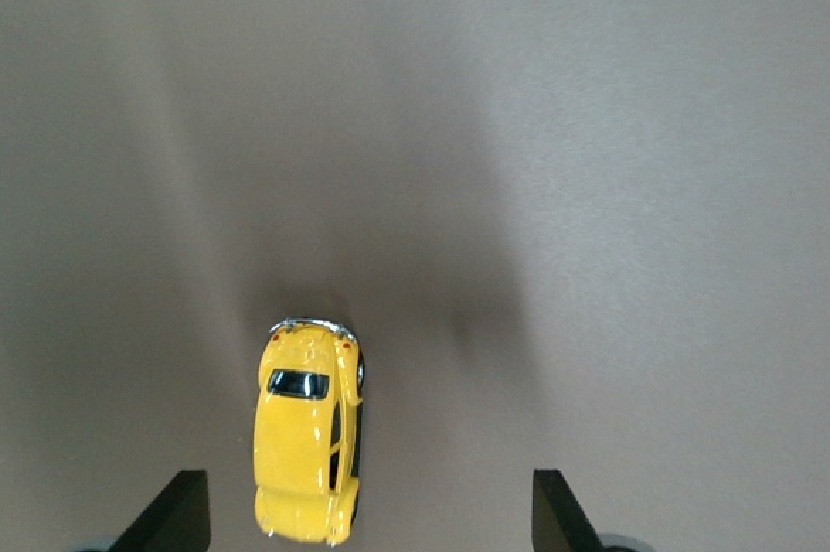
[request] How far forward is the yellow beetle car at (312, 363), measured from the fingertips along where the gripper points? I need it in cm.
[reply] 7.4 cm
[request] Going by the picture from the wrist, should the gripper shift up or shift down to point at the yellow beetle car?
[reply] up
[request] what's the side-to-side gap from the fingers to the yellow beetle car
I need it in cm.
[reply] 3.0 cm to the left
